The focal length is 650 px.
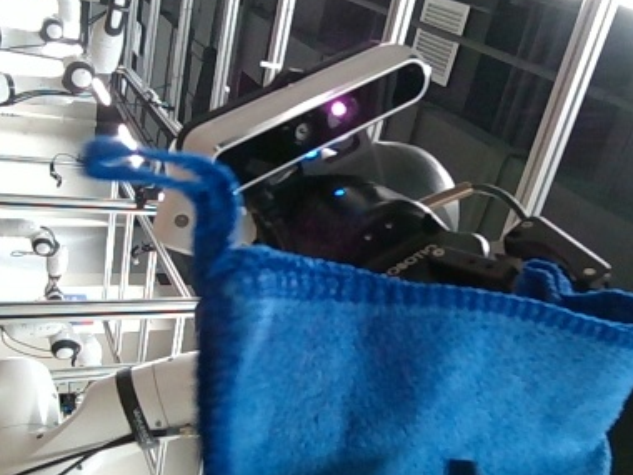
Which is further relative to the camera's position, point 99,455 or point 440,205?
point 99,455

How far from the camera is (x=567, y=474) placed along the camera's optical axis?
142mm

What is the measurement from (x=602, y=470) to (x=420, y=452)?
0.051 m

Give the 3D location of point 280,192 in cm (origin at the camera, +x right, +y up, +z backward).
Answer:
(-1.5, 2.0, -30.1)

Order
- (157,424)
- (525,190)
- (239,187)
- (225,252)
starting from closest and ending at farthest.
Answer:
(225,252), (239,187), (157,424), (525,190)

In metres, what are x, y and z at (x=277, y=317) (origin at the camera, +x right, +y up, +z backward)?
(-0.007, -0.014, -0.116)

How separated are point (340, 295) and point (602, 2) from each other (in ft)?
3.443

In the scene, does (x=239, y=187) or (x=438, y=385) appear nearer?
(x=438, y=385)

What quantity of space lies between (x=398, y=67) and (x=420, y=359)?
0.748ft

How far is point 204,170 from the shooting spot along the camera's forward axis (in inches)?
4.62

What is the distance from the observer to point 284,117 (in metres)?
0.297

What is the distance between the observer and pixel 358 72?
31.9 centimetres

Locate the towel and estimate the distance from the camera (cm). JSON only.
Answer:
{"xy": [397, 437], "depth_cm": 12.7}

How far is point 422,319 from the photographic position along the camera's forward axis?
127 mm

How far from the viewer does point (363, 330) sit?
0.408 feet

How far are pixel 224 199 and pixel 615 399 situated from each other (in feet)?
0.323

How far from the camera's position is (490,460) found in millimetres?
135

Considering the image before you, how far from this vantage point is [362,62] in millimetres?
328
